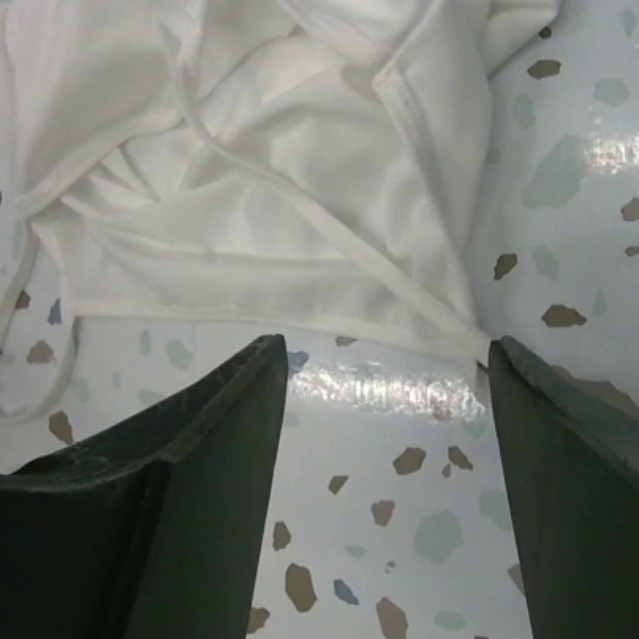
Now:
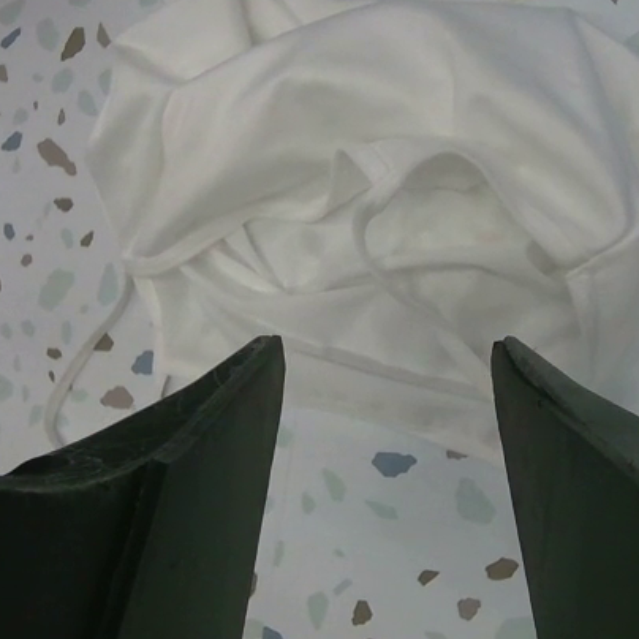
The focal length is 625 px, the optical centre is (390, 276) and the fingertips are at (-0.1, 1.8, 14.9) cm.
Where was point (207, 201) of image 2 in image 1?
[59, 115]
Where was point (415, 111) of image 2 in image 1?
out of view
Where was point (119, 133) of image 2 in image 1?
out of view
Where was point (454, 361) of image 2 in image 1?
[322, 236]
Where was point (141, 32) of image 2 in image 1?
out of view
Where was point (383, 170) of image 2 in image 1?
[189, 24]
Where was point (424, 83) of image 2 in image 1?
out of view
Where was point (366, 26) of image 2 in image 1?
out of view
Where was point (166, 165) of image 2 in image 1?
[16, 88]
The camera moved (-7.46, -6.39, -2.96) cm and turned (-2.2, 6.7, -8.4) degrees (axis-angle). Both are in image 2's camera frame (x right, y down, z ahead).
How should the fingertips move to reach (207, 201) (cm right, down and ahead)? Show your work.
Match in image 1: (59, 115)
Lens distortion: small
Without the rotation = (59, 115) rotated by (2.2, -6.7, 8.4) degrees = (-14, 20)
Parallax in x = -14 - 207 = -221 px
Pixels from centre = -14 - 390 = -404 px
Depth = (focal length * move right - pixels from centre * move ahead) / parallax = (625 * (-7.46) - (-404) * (-2.96)) / (-221) = (-4662.5 - 1195.84) / (-221) = -5858.34 / (-221) = 26.5 cm
Right of the camera = (x - centre x) * depth / focal length = (207 - 390) * 26.5 / 625 = -7.8 cm
Down from the camera = (y - centre y) * depth / focal length = (201 - 276) * 26.5 / 625 = -3.2 cm
Offset = (right, down, depth) - fingertips = (-7.8, -3.2, 26.5) - (-0.1, 1.8, 14.9) = (-7.7, -5.0, 11.6) cm
If I closed now, would that point be between the fingertips? no
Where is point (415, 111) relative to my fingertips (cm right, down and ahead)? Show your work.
Match in image 1: out of view, so can't triangulate
Estimated depth ~ 22.7 cm
Right of the camera = (x - centre x) * depth / focal length = (415 - 390) * 22.7 / 625 = 0.9 cm
Down from the camera = (y - centre y) * depth / focal length = (111 - 276) * 22.7 / 625 = -6.0 cm
Offset = (right, down, depth) - fingertips = (0.9, -6.0, 22.7) - (-0.1, 1.8, 14.9) = (1.0, -7.8, 7.8) cm
If I closed now, would that point be between the fingertips? no
